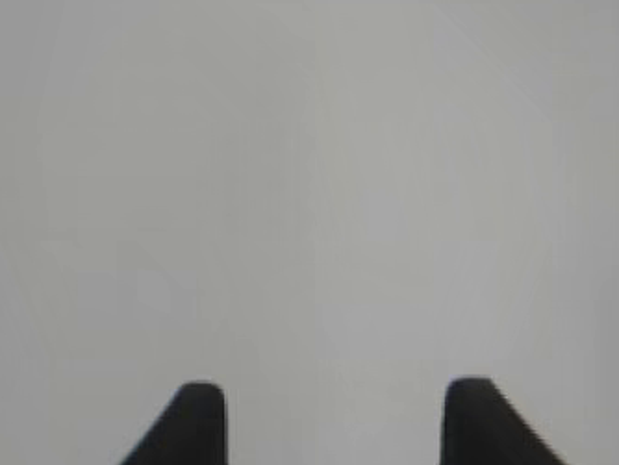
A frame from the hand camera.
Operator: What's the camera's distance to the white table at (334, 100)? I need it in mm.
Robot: Depth: 517 millimetres.
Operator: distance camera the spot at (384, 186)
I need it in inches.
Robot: Roughly 18.6 inches from the viewpoint.
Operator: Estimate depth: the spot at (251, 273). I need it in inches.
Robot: The camera is 17.1 inches from the spot at (251, 273).
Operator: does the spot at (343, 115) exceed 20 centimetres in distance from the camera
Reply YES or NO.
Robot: YES
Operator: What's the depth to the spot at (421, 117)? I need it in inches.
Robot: Looks like 20.0 inches.
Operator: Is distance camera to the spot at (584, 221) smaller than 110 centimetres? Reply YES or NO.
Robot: YES
